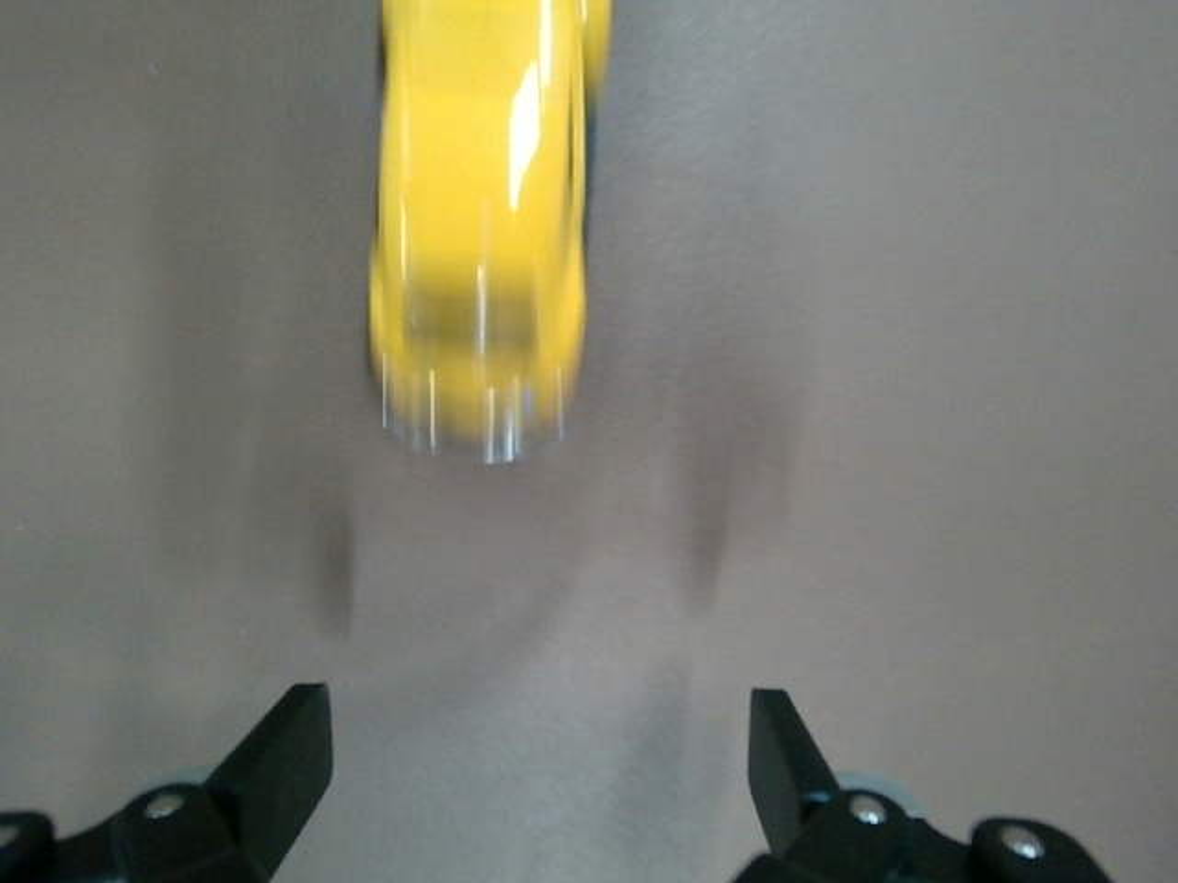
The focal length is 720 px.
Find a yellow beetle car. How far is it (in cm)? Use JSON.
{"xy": [492, 81], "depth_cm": 12.6}
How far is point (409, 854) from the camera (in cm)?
17.8
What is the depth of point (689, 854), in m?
0.19
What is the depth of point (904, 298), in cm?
17.4
